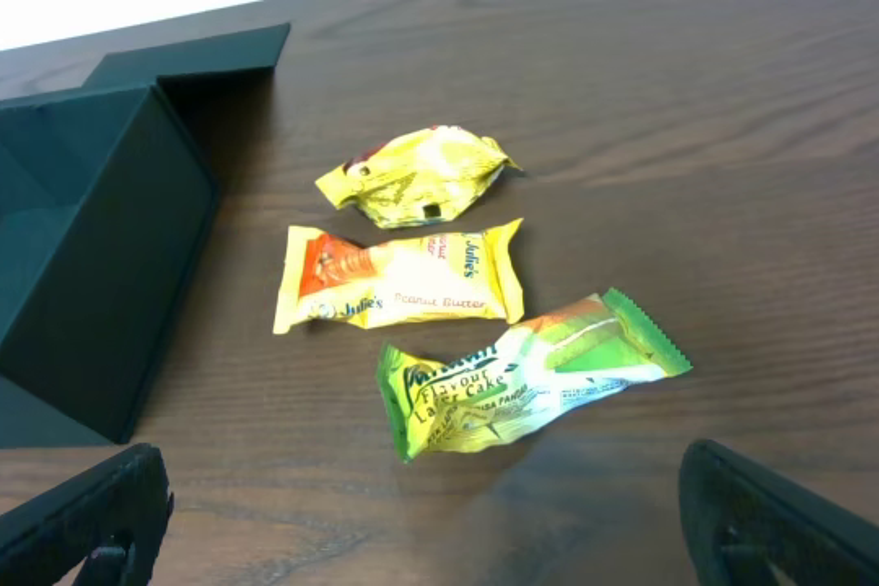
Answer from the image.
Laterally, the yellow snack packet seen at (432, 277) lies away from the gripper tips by 0.007 m right.
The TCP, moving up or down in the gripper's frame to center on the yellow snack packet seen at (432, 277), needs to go 0.028 m down.
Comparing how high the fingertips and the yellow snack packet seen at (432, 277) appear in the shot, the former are lower.
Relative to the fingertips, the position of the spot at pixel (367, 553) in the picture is lower.
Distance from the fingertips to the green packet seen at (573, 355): 0.131 m.
